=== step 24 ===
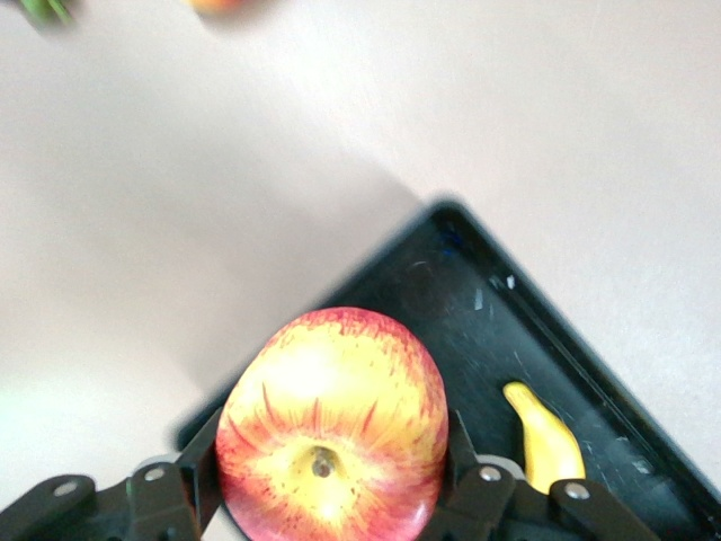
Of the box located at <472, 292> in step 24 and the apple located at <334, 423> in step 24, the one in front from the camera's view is the apple.
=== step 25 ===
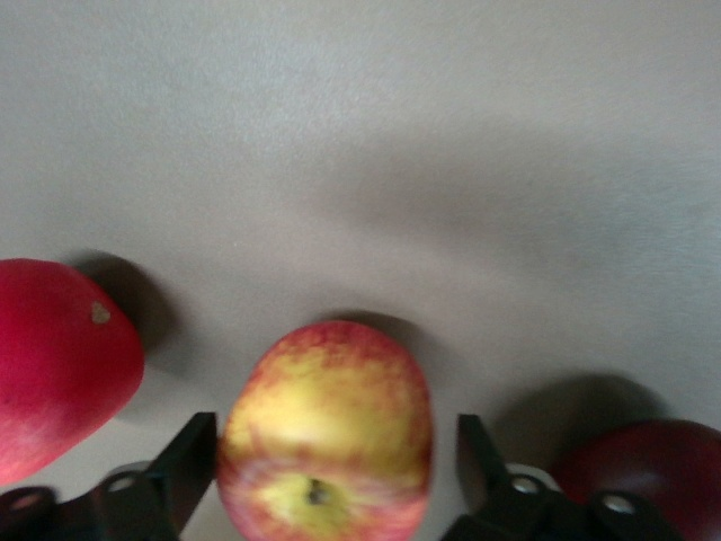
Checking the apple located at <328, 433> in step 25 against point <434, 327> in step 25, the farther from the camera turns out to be point <434, 327> in step 25.
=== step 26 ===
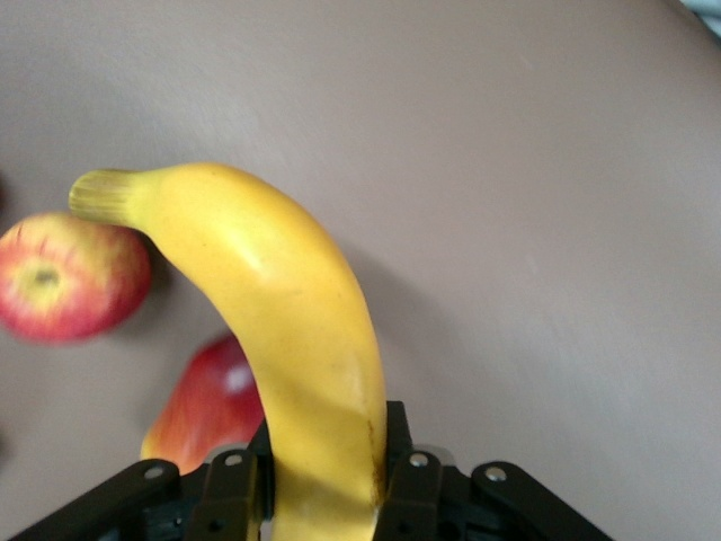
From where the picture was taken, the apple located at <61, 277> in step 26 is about 21.6 cm away.
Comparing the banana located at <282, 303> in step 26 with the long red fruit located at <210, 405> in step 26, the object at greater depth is the long red fruit.
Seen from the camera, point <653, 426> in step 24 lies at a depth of 24.0 cm.
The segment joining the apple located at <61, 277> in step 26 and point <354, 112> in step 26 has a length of 18.7 cm.
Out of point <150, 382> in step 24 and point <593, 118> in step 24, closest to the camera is point <593, 118> in step 24.
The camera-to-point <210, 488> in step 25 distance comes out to 21.1 cm.
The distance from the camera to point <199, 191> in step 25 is 16.8 cm.
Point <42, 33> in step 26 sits 26.4 cm from the camera.
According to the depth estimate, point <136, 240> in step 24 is 38.7 cm from the camera.
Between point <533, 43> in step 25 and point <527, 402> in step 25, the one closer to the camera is point <533, 43> in step 25.
